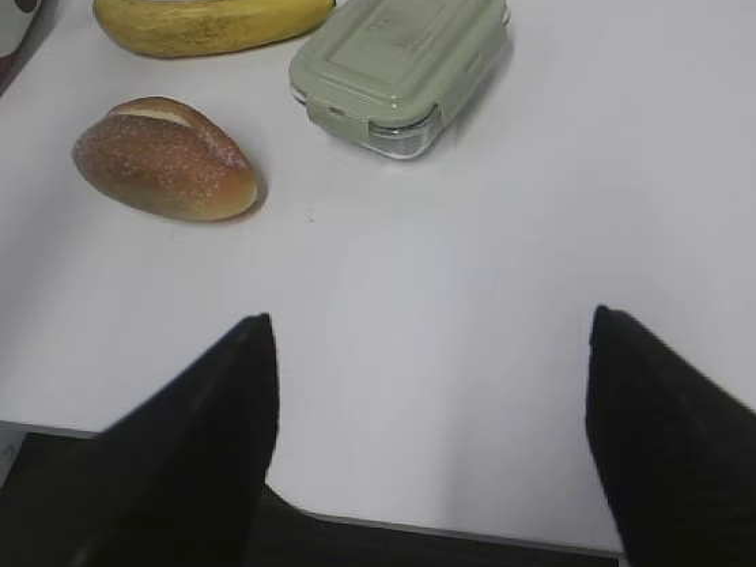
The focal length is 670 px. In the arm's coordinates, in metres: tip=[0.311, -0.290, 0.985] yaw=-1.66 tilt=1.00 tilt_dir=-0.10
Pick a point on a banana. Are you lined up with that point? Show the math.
Banana: at (215, 25)
Where the gripper would land if it went straight down: (416, 536)
Gap right in the image ≈ -0.141 m
Gap up in the image ≈ 0.334 m
Image right, in the arm's axes = (cos(yaw), sin(yaw)) = (cos(-1.66), sin(-1.66)) = (-0.089, -0.996)
Image up, in the arm's axes = (-sin(yaw), cos(yaw)) = (0.996, -0.089)
Move = gap right × image right + gap up × image up = -0.141 × (-0.089, -0.996) + 0.334 × (0.996, -0.089) = (0.345, 0.111) m
Goal = tip + move = (0.311, -0.290) + (0.345, 0.111) = (0.656, -0.179) m
Distance to move = √(0.345² + 0.111²) = 0.362 m
Lined up (within 0.02 m)? 0.362 ≥ 0.02, so no
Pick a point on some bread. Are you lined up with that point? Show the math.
Bread: at (155, 157)
Where the gripper would land if it went straight down: (416, 536)
Gap right in the image ≈ -0.144 m
Gap up in the image ≈ 0.189 m
Image right, in the arm's axes = (cos(yaw), sin(yaw)) = (cos(-1.66), sin(-1.66)) = (-0.089, -0.996)
Image up, in the arm's axes = (-sin(yaw), cos(yaw)) = (0.996, -0.089)
Move = gap right × image right + gap up × image up = -0.144 × (-0.089, -0.996) + 0.189 × (0.996, -0.089) = (0.201, 0.127) m
Goal = tip + move = (0.311, -0.290) + (0.201, 0.127) = (0.512, -0.163) m
Distance to move = √(0.201² + 0.127²) = 0.238 m
Lined up (within 0.02 m)? 0.238 ≥ 0.02, so no
